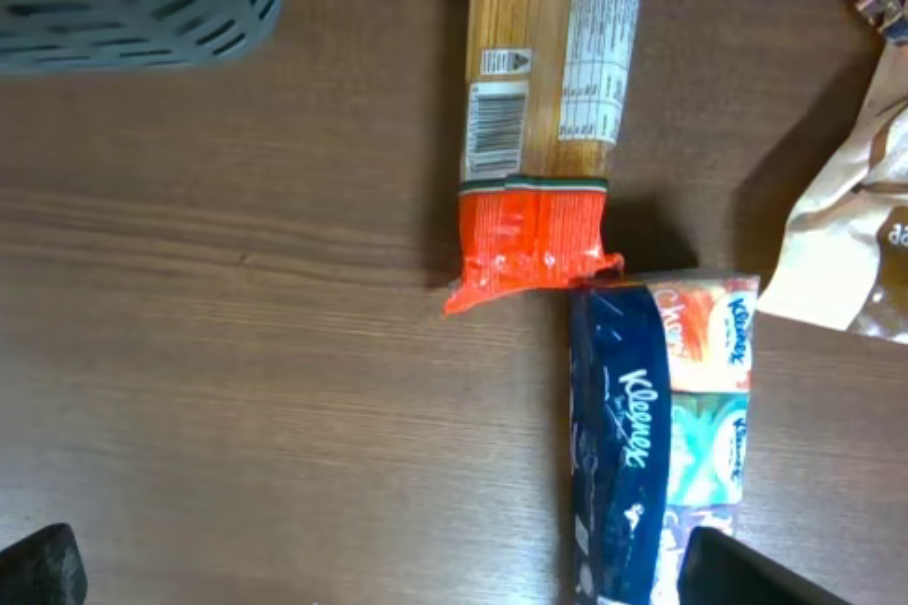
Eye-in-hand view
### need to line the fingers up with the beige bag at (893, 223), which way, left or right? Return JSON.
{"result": "right"}

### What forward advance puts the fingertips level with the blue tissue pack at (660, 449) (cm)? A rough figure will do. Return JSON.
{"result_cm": 15}

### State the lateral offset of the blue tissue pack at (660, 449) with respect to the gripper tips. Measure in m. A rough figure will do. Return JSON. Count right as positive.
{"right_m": 0.12}

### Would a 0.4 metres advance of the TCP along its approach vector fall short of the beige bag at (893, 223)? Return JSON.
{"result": false}

